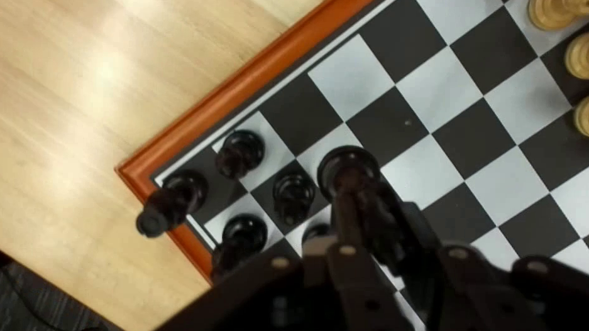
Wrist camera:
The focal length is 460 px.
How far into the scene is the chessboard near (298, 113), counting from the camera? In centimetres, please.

30.2 centimetres

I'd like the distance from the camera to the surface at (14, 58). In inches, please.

12.7 inches

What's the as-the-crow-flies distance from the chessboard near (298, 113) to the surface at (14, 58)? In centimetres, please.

20.2 centimetres

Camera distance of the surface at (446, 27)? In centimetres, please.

28.8 centimetres

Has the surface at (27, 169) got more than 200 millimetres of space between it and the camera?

yes

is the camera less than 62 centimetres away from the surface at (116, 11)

yes

